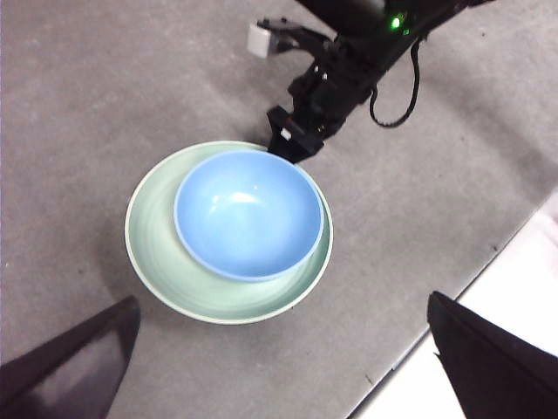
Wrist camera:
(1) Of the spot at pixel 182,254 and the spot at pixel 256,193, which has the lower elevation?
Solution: spot at pixel 256,193
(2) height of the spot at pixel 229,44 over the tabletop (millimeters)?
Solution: 0
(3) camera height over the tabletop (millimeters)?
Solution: 370
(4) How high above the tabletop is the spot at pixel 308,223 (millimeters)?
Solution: 42
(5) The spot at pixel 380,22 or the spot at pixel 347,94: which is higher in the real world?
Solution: spot at pixel 380,22
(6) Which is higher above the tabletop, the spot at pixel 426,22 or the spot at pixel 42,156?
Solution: spot at pixel 426,22
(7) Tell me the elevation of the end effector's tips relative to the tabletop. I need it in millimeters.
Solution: 251
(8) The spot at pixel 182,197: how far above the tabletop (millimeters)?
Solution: 55
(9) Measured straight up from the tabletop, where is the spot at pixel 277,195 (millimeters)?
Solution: 26
